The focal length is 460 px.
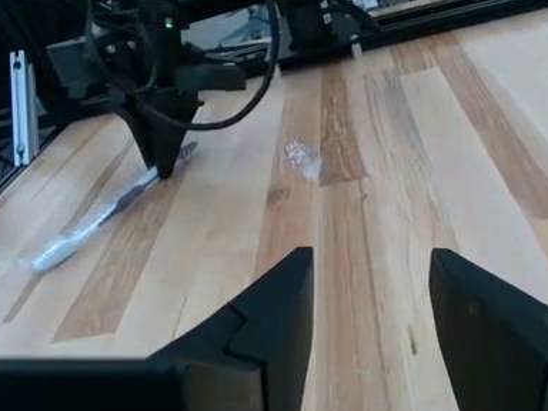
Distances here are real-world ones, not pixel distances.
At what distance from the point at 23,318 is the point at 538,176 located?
14.48 inches

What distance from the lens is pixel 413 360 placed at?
8.68 inches

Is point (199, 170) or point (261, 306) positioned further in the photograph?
point (199, 170)

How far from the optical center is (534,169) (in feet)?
0.984

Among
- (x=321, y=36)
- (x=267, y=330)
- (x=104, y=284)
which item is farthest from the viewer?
(x=321, y=36)

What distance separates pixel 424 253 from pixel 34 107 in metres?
0.553

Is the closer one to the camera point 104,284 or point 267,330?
point 267,330

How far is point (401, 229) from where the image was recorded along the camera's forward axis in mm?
296

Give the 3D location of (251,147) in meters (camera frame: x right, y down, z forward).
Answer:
(-0.020, -0.056, 0.453)

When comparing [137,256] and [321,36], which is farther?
[321,36]

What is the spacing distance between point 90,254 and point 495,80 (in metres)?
0.389

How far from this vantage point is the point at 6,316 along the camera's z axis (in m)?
0.355

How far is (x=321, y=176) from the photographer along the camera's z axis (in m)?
0.376

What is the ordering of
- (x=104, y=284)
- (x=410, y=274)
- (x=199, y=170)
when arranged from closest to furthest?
(x=410, y=274) < (x=104, y=284) < (x=199, y=170)

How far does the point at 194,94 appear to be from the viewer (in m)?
0.429

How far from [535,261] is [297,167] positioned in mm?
209

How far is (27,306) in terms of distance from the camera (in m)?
0.356

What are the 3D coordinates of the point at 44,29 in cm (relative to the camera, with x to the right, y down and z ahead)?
(-29.3, -22.8, 62.5)

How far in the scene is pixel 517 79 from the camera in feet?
1.331

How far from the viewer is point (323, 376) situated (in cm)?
23.1

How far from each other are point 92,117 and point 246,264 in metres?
0.449

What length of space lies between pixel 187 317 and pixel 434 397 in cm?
15.5

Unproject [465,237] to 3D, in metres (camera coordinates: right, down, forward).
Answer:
(0.117, 0.020, 0.271)
